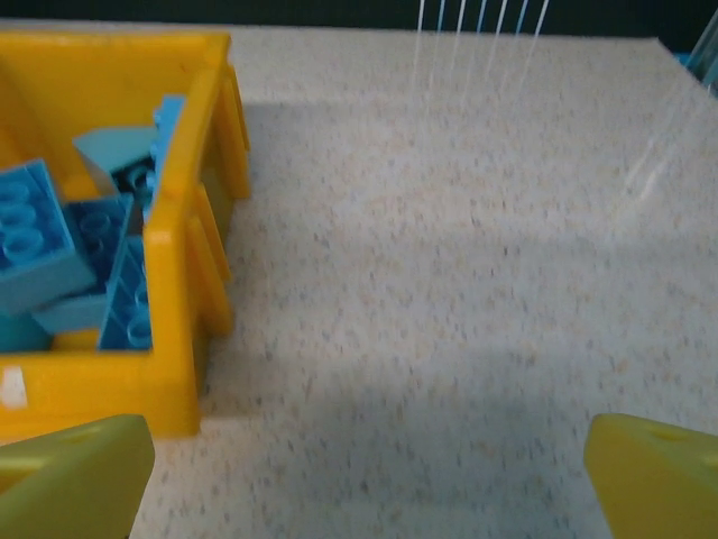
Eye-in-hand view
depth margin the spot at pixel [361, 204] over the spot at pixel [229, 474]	94 millimetres
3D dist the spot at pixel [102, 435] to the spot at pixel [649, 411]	191 millimetres
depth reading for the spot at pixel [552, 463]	161 millimetres
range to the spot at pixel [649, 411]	175 millimetres
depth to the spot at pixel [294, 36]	396 millimetres
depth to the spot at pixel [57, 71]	212 millimetres
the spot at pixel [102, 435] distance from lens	79 millimetres
